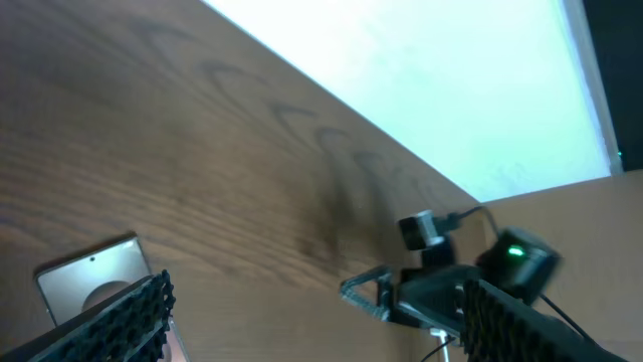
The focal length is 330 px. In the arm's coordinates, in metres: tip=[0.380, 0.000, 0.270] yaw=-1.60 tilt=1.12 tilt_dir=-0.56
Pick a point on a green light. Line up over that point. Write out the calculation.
Green light: at (516, 250)
Going straight down, the gripper lands at: (76, 315)
Gap right in the image ≈ 0.330 m
Gap up in the image ≈ 0.073 m
Image right, in the arm's axes = (cos(yaw), sin(yaw)) = (cos(-1.60), sin(-1.60)) = (-0.029, -1.000)
Image up, in the arm's axes = (-sin(yaw), cos(yaw)) = (1.000, -0.029)
Move = gap right * image right + gap up * image up = 0.330 * (-0.029, -1.000) + 0.073 * (1.000, -0.029) = (0.063, -0.332) m
Goal = tip + move = (0.380, 0.000) + (0.063, -0.332) = (0.443, -0.332) m
Length of the move = sqrt(0.063^2 + (-0.332)^2) = 0.338 m
Lined up before the move (within 0.02 m)? 0.338 >= 0.02, so no
